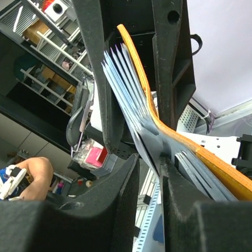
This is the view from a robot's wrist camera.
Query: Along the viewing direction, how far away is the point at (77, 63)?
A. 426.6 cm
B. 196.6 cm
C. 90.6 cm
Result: A
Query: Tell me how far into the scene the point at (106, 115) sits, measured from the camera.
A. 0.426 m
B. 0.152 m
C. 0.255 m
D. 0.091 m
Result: B
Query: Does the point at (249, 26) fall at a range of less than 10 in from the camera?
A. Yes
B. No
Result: B
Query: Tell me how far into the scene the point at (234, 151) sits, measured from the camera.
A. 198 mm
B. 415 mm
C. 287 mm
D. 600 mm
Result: B
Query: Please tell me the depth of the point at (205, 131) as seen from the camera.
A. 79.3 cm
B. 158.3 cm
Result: A
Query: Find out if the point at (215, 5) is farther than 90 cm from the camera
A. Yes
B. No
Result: B
